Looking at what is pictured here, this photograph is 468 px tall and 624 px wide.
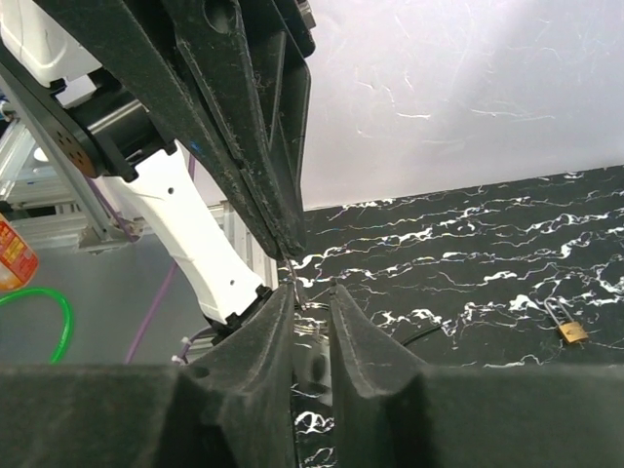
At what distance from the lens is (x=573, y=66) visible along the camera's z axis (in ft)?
2.204

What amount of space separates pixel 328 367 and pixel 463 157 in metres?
0.469

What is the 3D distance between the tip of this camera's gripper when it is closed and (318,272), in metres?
0.540

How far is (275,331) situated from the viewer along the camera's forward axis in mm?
99

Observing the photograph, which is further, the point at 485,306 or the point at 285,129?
the point at 485,306

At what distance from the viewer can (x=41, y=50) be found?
0.313 m

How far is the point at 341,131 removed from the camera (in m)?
0.719

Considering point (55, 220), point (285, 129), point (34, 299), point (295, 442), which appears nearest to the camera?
point (285, 129)

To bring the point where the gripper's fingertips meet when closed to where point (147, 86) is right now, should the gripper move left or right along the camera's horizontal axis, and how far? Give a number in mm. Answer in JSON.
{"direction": "left", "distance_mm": 47}

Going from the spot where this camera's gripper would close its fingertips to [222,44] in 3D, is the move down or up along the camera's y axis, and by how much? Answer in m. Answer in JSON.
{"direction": "up", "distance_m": 0.072}

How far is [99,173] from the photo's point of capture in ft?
1.206

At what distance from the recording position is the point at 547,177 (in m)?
0.798

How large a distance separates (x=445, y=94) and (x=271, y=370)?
2.294 ft

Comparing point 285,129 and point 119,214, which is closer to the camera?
point 285,129

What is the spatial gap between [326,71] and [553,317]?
49.2 cm

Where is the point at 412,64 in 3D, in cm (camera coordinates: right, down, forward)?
(15.4, -25.8, 64.4)

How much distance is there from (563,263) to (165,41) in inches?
27.90

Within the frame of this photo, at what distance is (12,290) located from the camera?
69.6 centimetres

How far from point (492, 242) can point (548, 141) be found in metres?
0.244

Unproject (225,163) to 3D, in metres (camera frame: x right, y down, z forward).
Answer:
(-0.027, -0.022, 0.133)

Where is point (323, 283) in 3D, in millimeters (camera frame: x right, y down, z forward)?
(18, 78, 673)

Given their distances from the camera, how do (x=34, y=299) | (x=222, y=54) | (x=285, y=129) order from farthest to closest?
(x=34, y=299) → (x=285, y=129) → (x=222, y=54)

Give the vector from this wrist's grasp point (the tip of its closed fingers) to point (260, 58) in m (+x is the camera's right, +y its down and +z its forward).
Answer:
(-0.018, -0.083, 0.001)

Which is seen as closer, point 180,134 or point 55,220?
point 180,134

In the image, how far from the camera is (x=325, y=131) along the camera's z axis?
71.6 centimetres

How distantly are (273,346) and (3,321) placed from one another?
0.751 m

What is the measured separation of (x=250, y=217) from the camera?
5.63 inches
